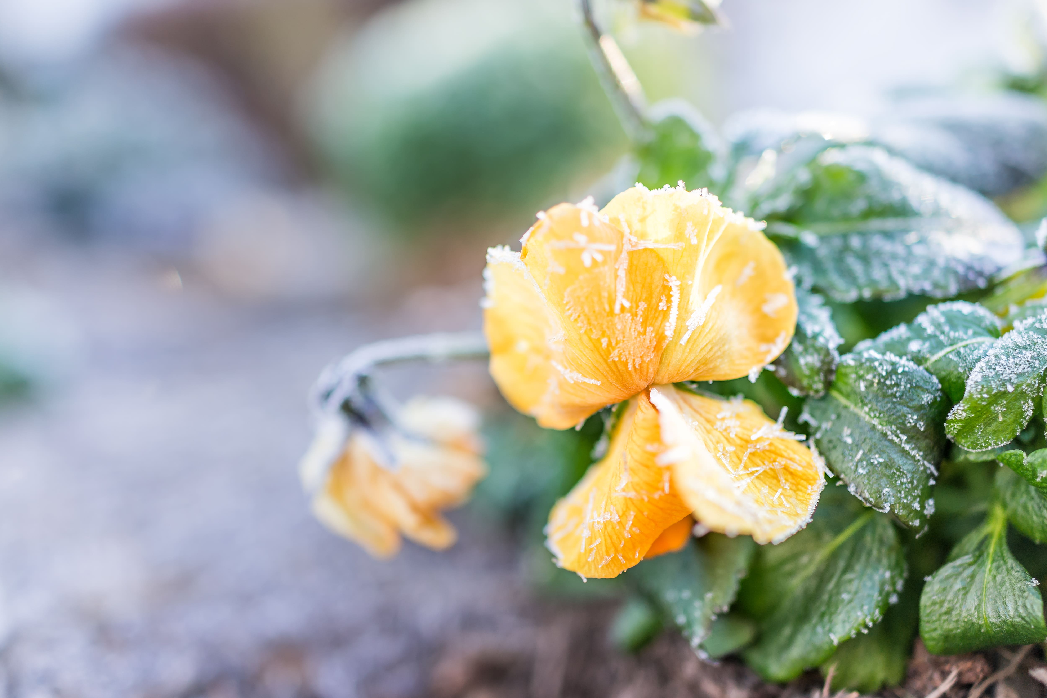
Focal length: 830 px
Which is further off, the yellow pansy flower at (635,352) or the frost-covered leaf at (885,227)?
1) the yellow pansy flower 2) the frost-covered leaf
Answer: 2
How do the wilting flower bud at (397,476) and the spot at pixel (627,312) compare, which is closer to the camera?
1) the wilting flower bud at (397,476) 2) the spot at pixel (627,312)
Answer: 2
How far would I have to move to get from the yellow pansy flower at (635,352) to the spot at pixel (627,312) in a straight line?
Answer: 0.5 cm
How far does the camera sit from the spot at pixel (419,511)?
1) 37.1 cm 2) 23.9 cm 3) 15.4 cm
Answer: 3
